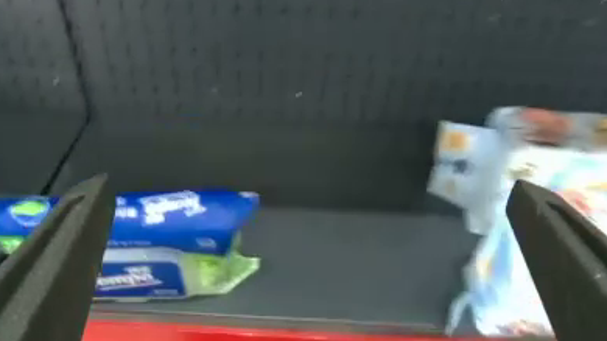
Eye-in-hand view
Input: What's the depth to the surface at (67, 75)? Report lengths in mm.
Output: 568 mm
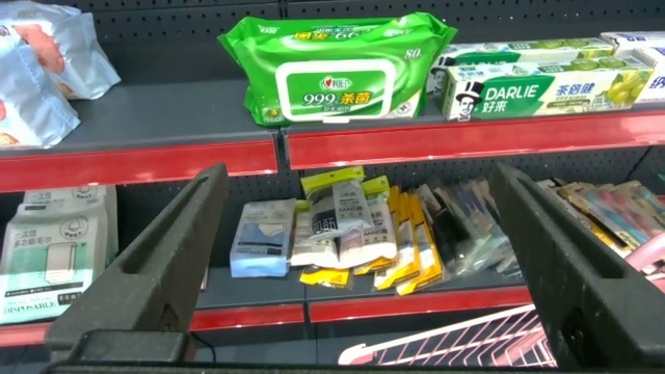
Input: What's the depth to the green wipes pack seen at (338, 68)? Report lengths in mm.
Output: 325 mm
